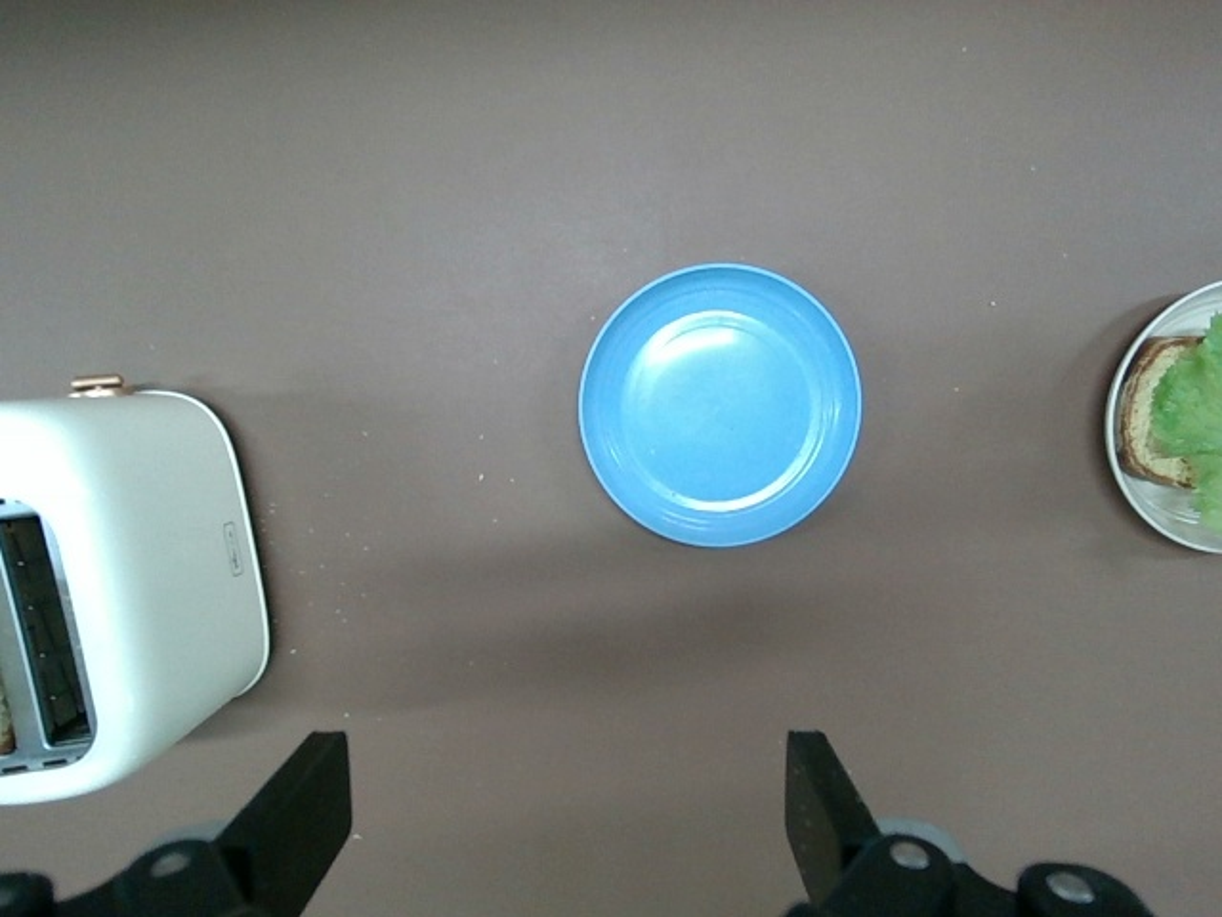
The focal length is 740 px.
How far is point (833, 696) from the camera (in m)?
0.567
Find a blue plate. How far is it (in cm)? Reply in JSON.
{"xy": [718, 402], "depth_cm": 53.5}
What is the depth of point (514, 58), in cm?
51.4
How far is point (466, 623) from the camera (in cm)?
56.0
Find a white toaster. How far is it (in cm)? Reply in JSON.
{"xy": [144, 572], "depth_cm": 41.6}
